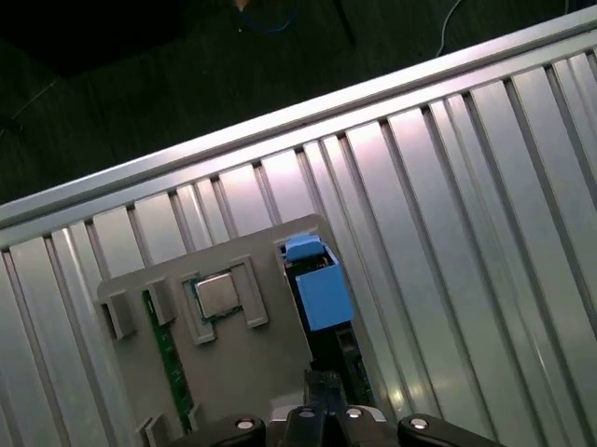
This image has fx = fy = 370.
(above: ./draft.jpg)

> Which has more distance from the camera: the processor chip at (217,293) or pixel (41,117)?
It's pixel (41,117).
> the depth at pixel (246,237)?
The depth is 319 mm.
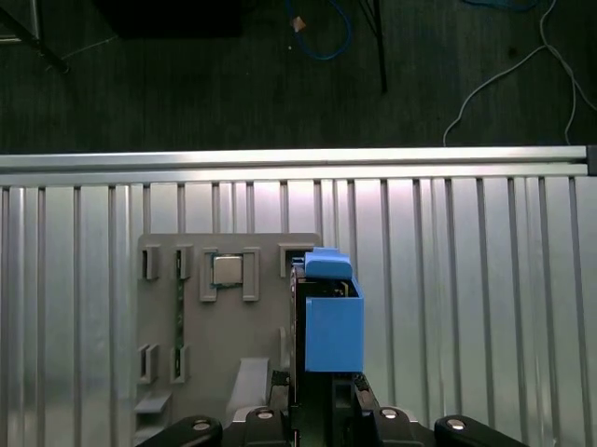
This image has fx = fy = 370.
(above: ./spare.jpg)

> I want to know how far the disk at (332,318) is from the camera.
Estimated at 121 mm.
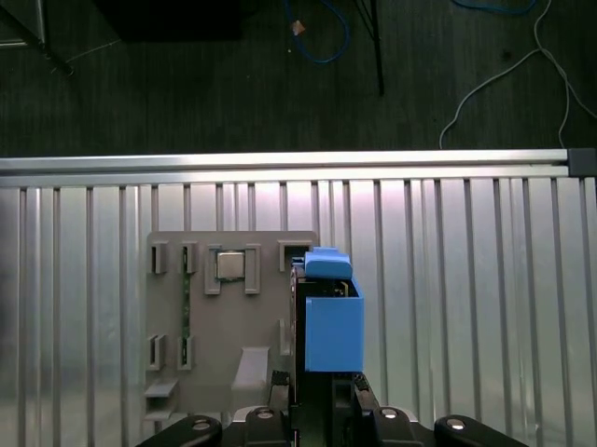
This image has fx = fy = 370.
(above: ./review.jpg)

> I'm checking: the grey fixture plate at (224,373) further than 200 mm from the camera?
Yes.
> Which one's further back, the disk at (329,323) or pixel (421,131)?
It's pixel (421,131).
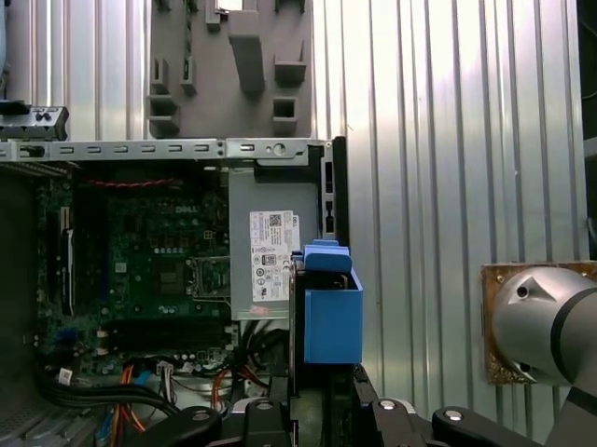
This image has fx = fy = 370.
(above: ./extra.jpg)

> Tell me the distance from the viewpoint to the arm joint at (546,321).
I'd say 405 mm.
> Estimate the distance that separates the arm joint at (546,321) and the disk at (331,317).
Somewhere around 392 mm.
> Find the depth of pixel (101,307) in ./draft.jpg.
I'd estimate 293 mm.
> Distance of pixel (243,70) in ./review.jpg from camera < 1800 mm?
Yes.
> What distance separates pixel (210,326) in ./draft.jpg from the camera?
The depth is 307 mm.
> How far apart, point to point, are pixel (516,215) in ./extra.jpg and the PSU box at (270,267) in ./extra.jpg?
About 368 mm apart.
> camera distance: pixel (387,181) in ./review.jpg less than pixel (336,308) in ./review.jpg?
No.
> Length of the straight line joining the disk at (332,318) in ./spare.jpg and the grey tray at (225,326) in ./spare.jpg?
About 316 mm, straight-line.
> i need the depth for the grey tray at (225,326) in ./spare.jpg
Looks like 412 mm.
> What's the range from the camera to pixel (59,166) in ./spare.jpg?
416 mm or so.
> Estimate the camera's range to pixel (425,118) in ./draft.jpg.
Approximately 335 mm.
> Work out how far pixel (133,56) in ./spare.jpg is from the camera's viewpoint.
Approximately 1248 mm.
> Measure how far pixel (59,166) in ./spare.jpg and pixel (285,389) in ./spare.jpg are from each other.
It's about 410 mm.
